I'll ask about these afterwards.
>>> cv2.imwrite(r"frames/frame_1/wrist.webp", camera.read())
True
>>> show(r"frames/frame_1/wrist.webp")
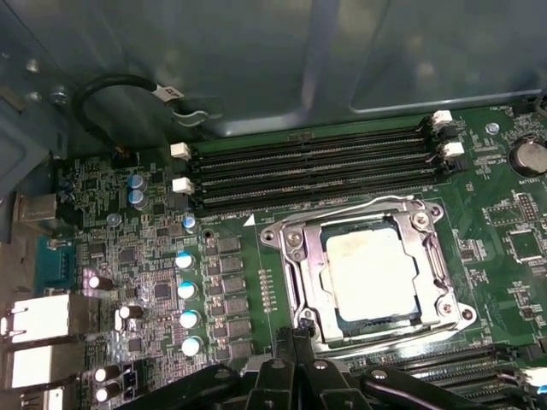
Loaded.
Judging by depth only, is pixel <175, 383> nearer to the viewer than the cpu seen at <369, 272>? Yes
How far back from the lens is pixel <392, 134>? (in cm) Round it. 20 centimeters
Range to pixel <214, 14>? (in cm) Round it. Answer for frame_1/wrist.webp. 13 centimeters
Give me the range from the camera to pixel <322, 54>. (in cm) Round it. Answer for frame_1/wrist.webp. 15 centimeters
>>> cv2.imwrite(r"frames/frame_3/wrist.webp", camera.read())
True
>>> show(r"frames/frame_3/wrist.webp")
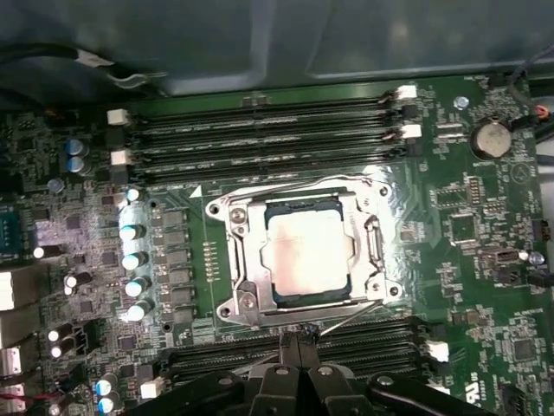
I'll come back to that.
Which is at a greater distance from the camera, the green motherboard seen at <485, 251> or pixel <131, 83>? The green motherboard seen at <485, 251>
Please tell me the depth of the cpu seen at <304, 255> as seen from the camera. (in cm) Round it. 18 centimeters
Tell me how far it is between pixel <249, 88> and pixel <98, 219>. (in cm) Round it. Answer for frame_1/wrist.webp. 11 centimeters
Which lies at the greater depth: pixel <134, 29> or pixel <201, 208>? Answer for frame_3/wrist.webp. Pixel <201, 208>
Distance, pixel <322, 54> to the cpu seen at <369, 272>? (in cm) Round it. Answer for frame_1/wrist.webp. 11 centimeters
